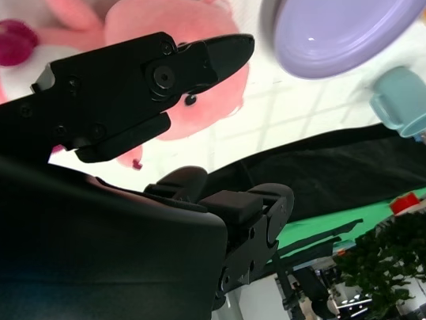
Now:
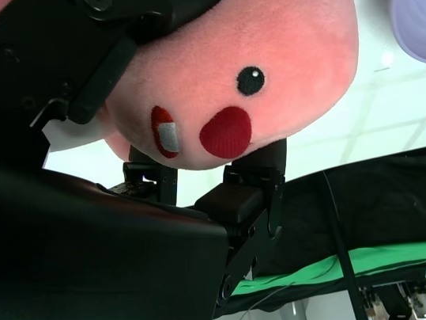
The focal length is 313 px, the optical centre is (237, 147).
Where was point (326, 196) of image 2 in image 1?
[248, 189]
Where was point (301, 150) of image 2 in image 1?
[230, 140]
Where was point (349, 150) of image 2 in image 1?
[262, 140]
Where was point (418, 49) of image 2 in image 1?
[294, 70]
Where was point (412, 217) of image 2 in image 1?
[316, 197]
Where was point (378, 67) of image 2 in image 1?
[275, 81]
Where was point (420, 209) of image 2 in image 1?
[320, 190]
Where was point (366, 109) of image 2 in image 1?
[271, 108]
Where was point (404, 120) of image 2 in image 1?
[296, 116]
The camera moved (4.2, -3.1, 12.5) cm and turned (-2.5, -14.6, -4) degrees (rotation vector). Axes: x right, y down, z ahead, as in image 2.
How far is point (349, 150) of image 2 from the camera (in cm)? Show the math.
In image 1: (262, 140)
Lens distortion: small
With the camera's turn undone = (262, 140) rotated by (2.5, 14.6, 4) degrees = (347, 130)
Parallax in y = 130 - 150 = -20 px
Pixels from centre = 130 - 147 = -17 px
Depth = (focal length * move down - pixels from centre * move ahead) / parallax = (313 * (-3.1) - (-17) * 12.5) / (-20) = (-970.3 - (-212.5)) / (-20) = -757.8 / (-20) = 37.9 cm
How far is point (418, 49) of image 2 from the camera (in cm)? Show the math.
In image 1: (294, 70)
Lens distortion: small
With the camera's turn undone = (294, 70) rotated by (2.5, 14.6, 4) degrees = (390, 55)
Parallax in x = 390 - 418 = -28 px
Pixels from centre = 390 - 237 = 153 px
Depth = (focal length * move right - pixels from centre * move ahead) / parallax = (313 * 4.2 - 153 * 12.5) / (-28) = (1314.6 - 1912.5) / (-28) = -597.9 / (-28) = 21.4 cm
